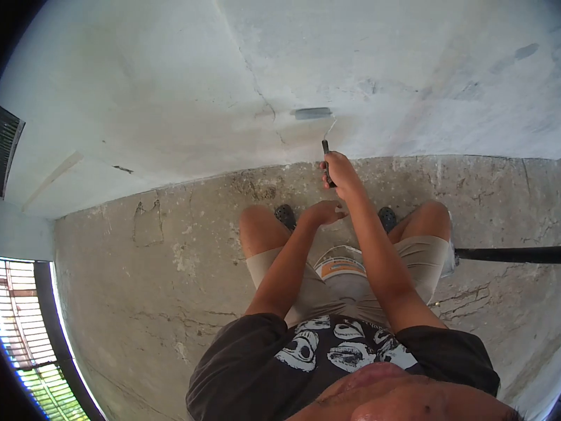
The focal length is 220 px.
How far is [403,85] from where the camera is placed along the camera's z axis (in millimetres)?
472

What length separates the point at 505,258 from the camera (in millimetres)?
777

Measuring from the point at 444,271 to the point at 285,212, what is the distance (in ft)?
2.956

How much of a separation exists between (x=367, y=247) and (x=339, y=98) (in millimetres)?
445

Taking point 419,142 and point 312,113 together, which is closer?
point 312,113

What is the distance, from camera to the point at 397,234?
0.584m

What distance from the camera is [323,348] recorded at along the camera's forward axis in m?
0.314

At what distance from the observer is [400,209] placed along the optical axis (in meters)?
0.969

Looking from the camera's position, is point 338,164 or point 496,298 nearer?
point 338,164

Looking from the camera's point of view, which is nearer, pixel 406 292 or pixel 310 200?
pixel 406 292

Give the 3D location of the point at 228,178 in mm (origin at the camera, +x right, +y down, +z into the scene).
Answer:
(-289, -172, 1161)

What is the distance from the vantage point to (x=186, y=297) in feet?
3.628

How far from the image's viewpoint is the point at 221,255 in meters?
1.120

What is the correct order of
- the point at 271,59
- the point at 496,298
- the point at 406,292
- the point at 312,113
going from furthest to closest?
the point at 496,298 → the point at 312,113 → the point at 271,59 → the point at 406,292

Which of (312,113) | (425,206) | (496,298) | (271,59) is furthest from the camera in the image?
(496,298)

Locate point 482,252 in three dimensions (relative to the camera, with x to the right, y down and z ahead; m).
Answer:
(1.166, 0.254, 0.820)

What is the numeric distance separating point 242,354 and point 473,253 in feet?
4.189

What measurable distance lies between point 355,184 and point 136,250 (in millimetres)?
1442

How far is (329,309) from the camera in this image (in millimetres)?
532

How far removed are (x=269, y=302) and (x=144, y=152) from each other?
793 millimetres

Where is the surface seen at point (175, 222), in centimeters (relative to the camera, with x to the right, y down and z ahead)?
(-62.9, 7.1, 118.0)

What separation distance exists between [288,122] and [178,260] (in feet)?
3.165

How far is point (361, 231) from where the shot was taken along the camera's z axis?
0.429 meters
